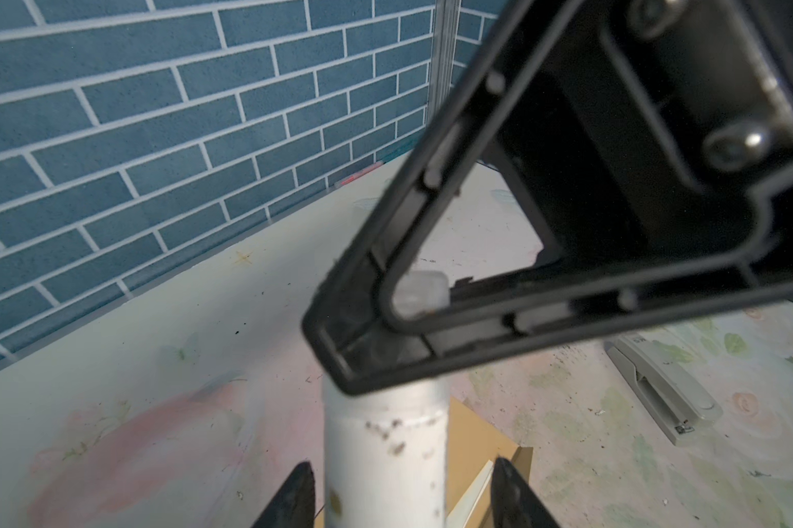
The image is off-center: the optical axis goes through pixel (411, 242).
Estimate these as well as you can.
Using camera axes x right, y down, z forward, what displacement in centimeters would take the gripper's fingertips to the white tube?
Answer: -0.2, -1.9, -2.6
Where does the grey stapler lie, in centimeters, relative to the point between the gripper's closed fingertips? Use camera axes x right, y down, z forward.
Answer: 26.0, 5.4, 23.8
